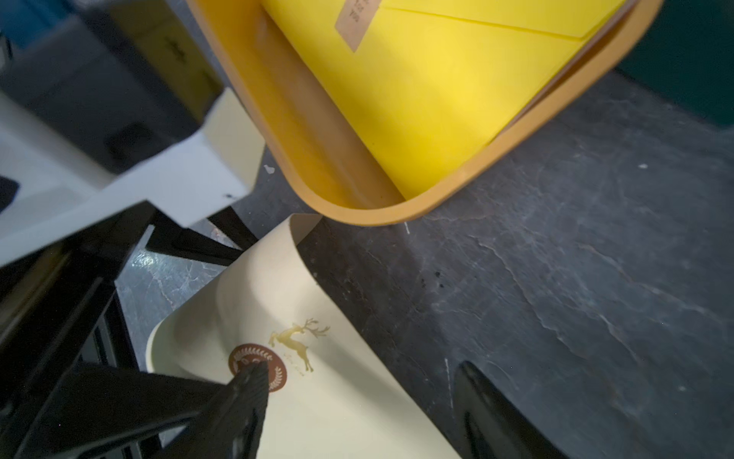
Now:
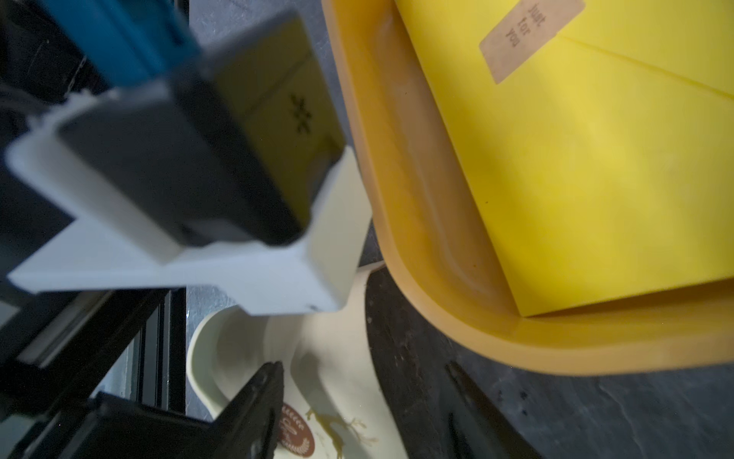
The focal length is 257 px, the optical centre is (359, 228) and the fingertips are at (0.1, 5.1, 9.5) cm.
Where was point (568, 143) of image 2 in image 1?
[407, 79]
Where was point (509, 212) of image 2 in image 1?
[389, 144]
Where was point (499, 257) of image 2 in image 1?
[392, 180]
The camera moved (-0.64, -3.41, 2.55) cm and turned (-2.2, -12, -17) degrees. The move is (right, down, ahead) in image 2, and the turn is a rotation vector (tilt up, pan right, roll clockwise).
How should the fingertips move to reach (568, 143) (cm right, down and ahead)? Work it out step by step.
Match in image 1: (407, 79)
Lens distortion: small, but non-square pixels can throw off triangulation
Estimated depth ≈ 10.1 cm
Right of the camera ≈ 8.2 cm
Down from the camera ≈ -3.1 cm
Offset = (right, down, depth) − fingertips = (8.2, -3.1, 10.1) − (0.1, 5.1, 9.5) = (8.1, -8.2, 0.6) cm
Between the fingers? no
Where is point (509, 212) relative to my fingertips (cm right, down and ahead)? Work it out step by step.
Match in image 1: (389, 144)
Lens distortion: small, but non-square pixels can throw off triangulation
Estimated depth ≈ 12.0 cm
Right of the camera = (x − centre x) × depth / focal length = (509 − 359) × 12.0 / 257 = 7.0 cm
Down from the camera = (y − centre y) × depth / focal length = (212 − 228) × 12.0 / 257 = -0.7 cm
Offset = (right, down, depth) − fingertips = (7.0, -0.7, 12.0) − (0.1, 5.1, 9.5) = (6.9, -5.8, 2.5) cm
Between the fingers? no
